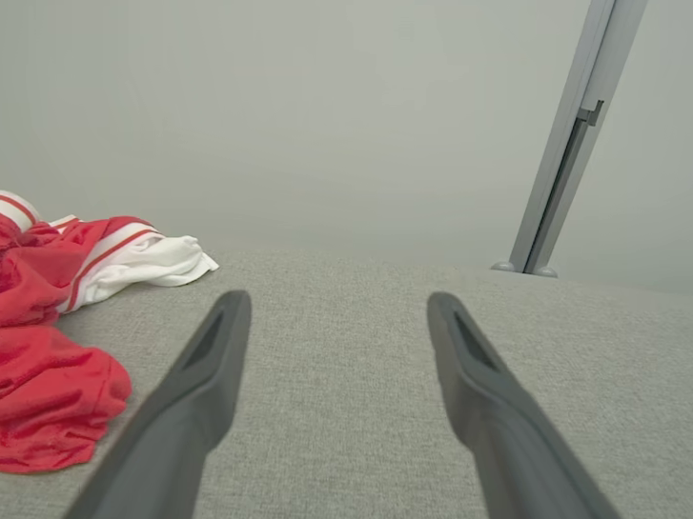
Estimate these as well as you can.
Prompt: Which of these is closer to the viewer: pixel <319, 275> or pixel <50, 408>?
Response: Pixel <50, 408>.

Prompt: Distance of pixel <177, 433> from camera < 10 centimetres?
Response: Yes.

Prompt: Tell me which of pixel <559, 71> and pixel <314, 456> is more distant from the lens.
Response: Pixel <559, 71>.

